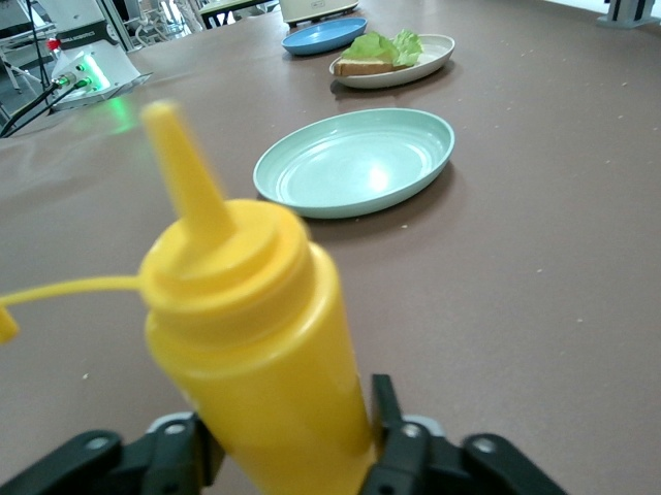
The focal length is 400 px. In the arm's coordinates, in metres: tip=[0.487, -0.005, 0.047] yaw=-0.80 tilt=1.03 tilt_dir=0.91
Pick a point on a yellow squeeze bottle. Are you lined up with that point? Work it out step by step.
Yellow squeeze bottle: at (248, 330)
Where the gripper would land if lowered straight down: (336, 452)
Gap right in the image ~ 0.014 m (measured parallel to the ground, though from here the point appears left of the landing spot)
Gap up in the image ~ -0.040 m (measured parallel to the ground, though from here the point appears above the landing spot)
Image right, in the arm's axes = (cos(yaw), sin(yaw)) = (cos(-0.80), sin(-0.80)) = (0.697, -0.717)
Image up, in the arm's axes = (-sin(yaw), cos(yaw)) = (0.717, 0.697)
Move = gap right * image right + gap up * image up = 0.014 * (0.697, -0.717) + (-0.040) * (0.717, 0.697) = (-0.019, -0.038) m
Target = tip + move = (0.487, -0.005) + (-0.019, -0.038) = (0.468, -0.043) m
Distance to move = sqrt((-0.019)**2 + (-0.038)**2) = 0.042 m
Lined up (within 0.02 m)? 0.042 >= 0.02, so no
